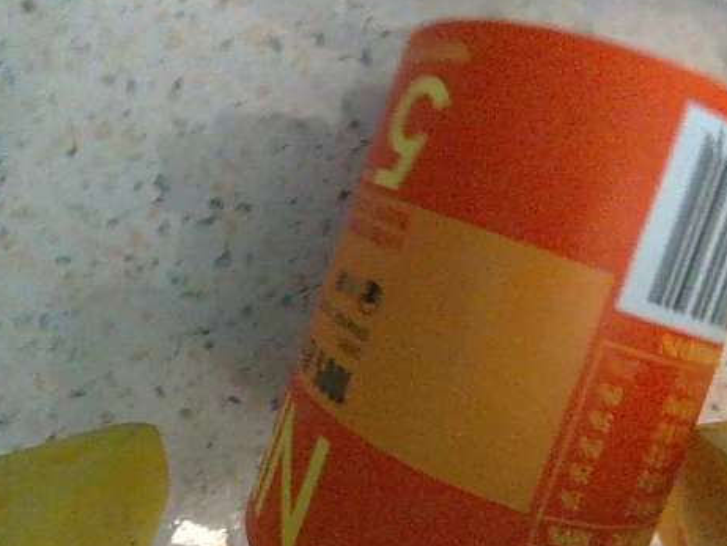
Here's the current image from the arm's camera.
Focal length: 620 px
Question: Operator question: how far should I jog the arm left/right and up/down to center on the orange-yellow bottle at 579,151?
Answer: It needs 0.7 inches to the right and 1.9 inches up.

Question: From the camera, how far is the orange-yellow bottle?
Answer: 2.8 inches or so.

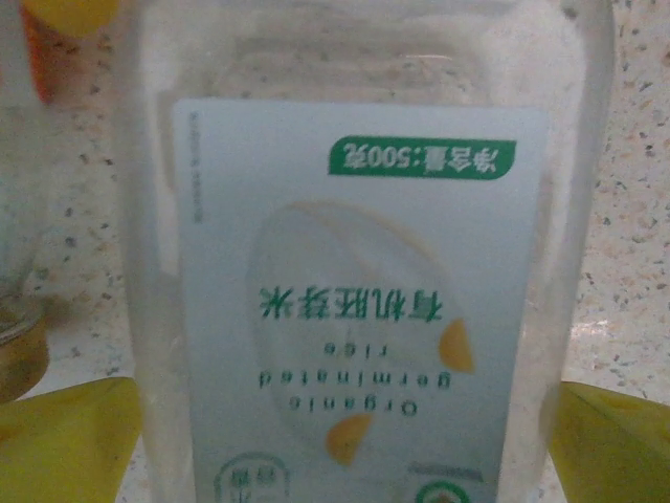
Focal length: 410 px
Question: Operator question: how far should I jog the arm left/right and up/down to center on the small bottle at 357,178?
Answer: It needs 0.1 inches to the right and 2.1 inches up.

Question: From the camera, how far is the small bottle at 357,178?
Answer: 2.7 inches or so.

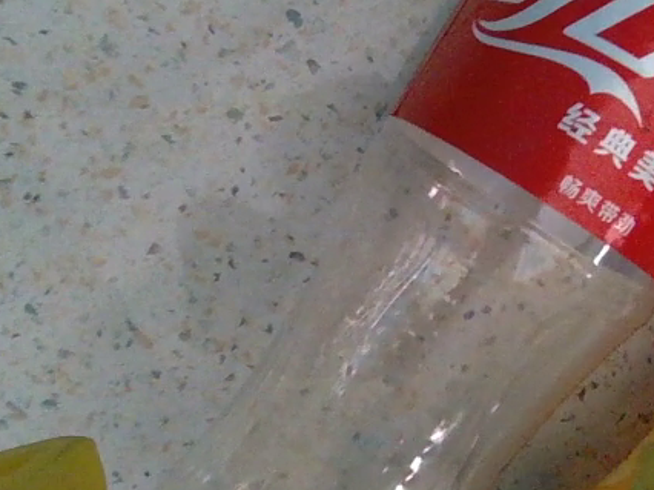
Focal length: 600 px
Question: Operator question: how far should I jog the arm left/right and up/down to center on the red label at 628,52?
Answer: It needs 1.4 inches to the right and 2.3 inches up.

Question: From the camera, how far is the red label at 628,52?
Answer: 3.3 inches or so.

